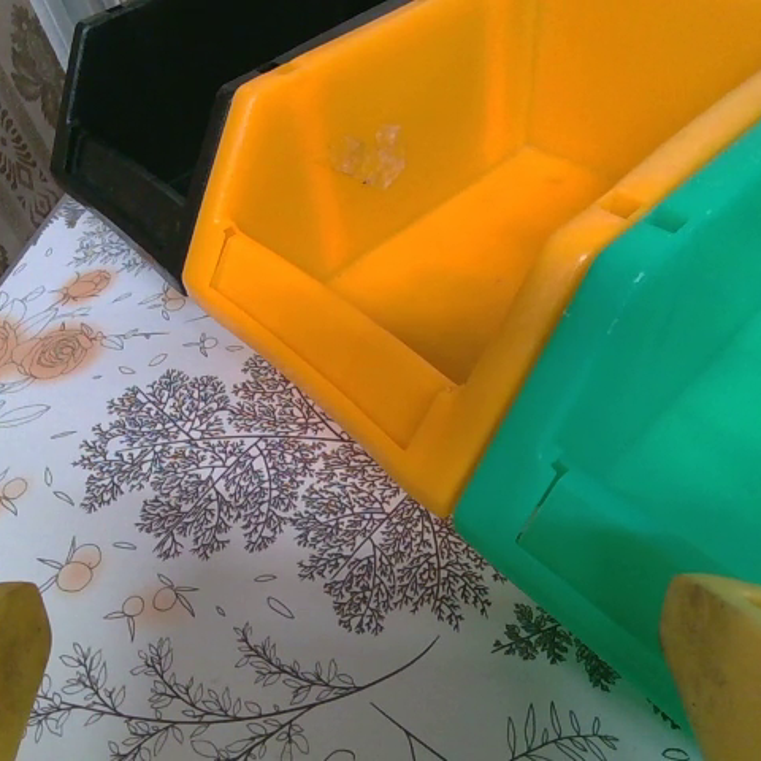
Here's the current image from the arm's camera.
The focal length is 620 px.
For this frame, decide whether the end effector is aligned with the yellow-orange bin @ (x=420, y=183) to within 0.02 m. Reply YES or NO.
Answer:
NO
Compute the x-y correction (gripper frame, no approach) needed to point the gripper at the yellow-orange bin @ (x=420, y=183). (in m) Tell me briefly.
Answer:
Move the gripper 0.029 m right and 0.036 m up.
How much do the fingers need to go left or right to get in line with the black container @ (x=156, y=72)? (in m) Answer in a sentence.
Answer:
For the fingers to line up with the black container @ (x=156, y=72), the hand should shift 0.085 m left.
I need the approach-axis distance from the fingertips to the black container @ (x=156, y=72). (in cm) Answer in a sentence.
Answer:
The remaining forward travel before the fingers are even with the black container @ (x=156, y=72) is 23.8 cm.
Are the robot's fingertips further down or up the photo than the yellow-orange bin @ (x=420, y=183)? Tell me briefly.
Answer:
In the photo, the robot's fingertips appear further down.
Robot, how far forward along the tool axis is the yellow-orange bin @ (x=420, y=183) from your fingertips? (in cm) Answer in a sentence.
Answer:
Projected onto the approach axis, the distance from the fingertips to the yellow-orange bin @ (x=420, y=183) comes to 18.3 cm.
